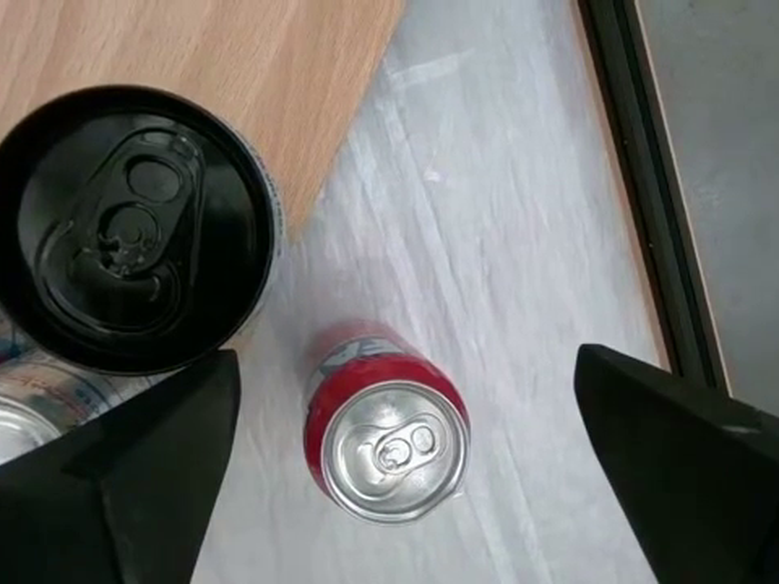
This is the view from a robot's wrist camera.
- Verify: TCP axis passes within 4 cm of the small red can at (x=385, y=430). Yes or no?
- no
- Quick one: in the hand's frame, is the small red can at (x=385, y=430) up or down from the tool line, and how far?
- 5.9 cm down
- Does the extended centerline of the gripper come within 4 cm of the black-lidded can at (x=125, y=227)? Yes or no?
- no
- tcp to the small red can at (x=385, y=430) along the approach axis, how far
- 6.5 cm
